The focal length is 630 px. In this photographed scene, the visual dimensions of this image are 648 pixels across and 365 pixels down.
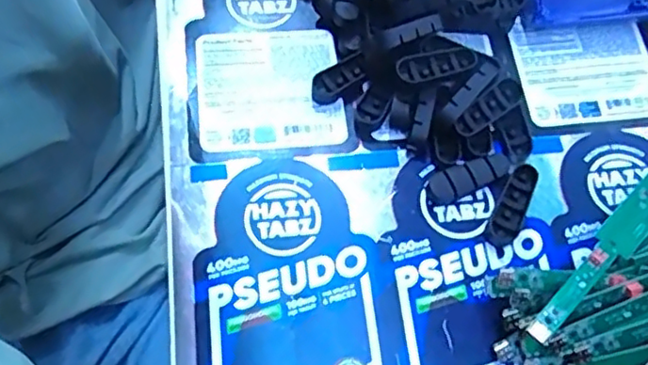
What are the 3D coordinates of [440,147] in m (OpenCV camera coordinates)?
(0.065, -0.020, 0.350)

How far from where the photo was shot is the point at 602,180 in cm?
35.7

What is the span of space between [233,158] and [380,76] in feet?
0.315

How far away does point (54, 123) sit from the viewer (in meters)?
0.440

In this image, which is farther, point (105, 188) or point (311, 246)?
point (105, 188)

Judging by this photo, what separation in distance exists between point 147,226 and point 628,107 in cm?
37.1

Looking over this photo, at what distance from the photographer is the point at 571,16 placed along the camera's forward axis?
0.390 m

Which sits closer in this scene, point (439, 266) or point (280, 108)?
point (439, 266)

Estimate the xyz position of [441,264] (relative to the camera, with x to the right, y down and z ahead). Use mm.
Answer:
(62, 43, 332)

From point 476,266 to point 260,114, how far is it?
146mm

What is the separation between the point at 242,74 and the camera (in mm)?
371

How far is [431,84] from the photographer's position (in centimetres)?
35.7

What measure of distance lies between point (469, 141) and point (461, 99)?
0.024 meters

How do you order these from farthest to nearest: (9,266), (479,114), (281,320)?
(9,266), (479,114), (281,320)

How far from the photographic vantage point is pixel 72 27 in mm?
406

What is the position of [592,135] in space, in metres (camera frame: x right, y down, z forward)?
(0.157, -0.027, 0.368)

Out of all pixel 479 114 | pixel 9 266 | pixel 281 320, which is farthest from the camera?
pixel 9 266

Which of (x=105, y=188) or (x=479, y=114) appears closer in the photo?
(x=479, y=114)

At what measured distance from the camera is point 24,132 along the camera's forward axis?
0.429m

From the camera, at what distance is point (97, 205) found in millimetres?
499

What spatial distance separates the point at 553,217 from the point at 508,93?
0.074 m

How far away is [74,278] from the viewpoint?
50.2 cm

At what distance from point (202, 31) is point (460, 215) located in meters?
0.187
